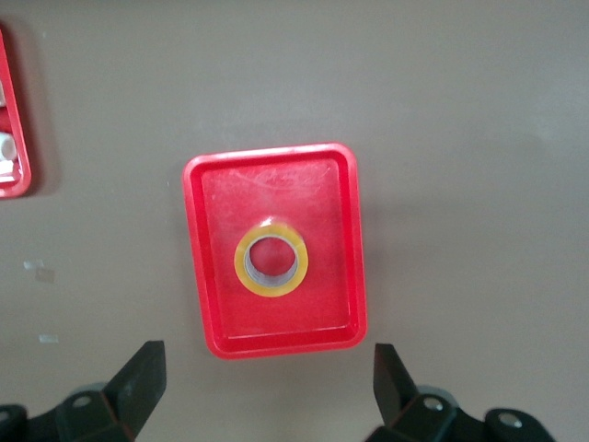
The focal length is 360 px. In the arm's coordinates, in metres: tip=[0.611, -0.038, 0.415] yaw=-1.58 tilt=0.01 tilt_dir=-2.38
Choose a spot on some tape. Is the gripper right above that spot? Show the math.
Tape: pixel (269, 285)
Going straight down, the gripper lands at: (284, 231)
Error right in the picture: about -0.026 m
Error up in the picture: about -0.085 m
Picture right, in the arm's axes = (cos(yaw), sin(yaw)) = (cos(-1.58), sin(-1.58)) = (-0.009, -1.000)
Picture up, in the arm's axes = (-sin(yaw), cos(yaw)) = (1.000, -0.009)
Move = error right * picture right + error up * picture up = -0.026 * (-0.009, -1.000) + (-0.085) * (1.000, -0.009) = (-0.085, 0.027) m
New position = tip + move = (0.611, -0.038) + (-0.085, 0.027) = (0.526, -0.011) m
Distance to move = sqrt((-0.085)^2 + 0.027^2) = 0.089 m
Lined up (within 0.02 m)? 0.089 >= 0.02, so no
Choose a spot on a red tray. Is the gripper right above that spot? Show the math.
Red tray: pixel (281, 198)
Going straight down, the gripper lands at: (284, 231)
Error right in the picture: about -0.006 m
Error up in the picture: about 0.046 m
Picture right, in the arm's axes = (cos(yaw), sin(yaw)) = (cos(-1.58), sin(-1.58)) = (-0.009, -1.000)
Picture up, in the arm's axes = (-sin(yaw), cos(yaw)) = (1.000, -0.009)
Move = error right * picture right + error up * picture up = -0.006 * (-0.009, -1.000) + 0.046 * (1.000, -0.009) = (0.046, 0.006) m
New position = tip + move = (0.611, -0.038) + (0.046, 0.006) = (0.657, -0.032) m
Distance to move = sqrt(0.046^2 + 0.006^2) = 0.046 m
Lined up (within 0.02 m)? 0.046 >= 0.02, so no
